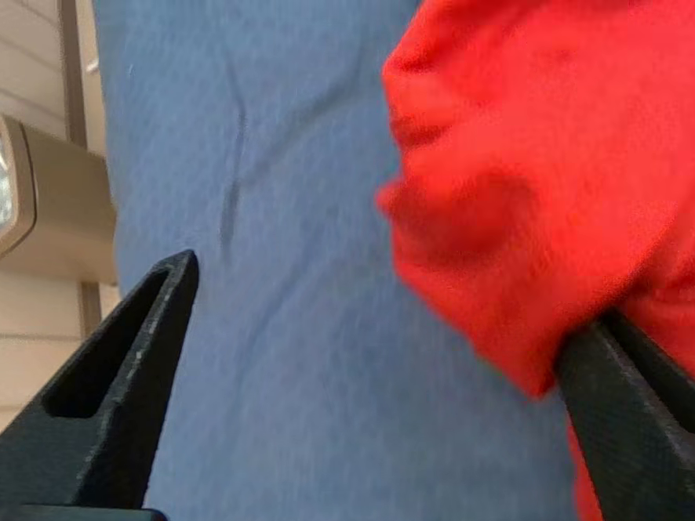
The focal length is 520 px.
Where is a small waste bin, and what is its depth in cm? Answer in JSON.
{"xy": [52, 241], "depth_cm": 89.7}
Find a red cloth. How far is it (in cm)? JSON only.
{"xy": [610, 122], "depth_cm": 9.9}
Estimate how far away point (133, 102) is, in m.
0.223
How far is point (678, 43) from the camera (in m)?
0.101
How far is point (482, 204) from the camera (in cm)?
10.4
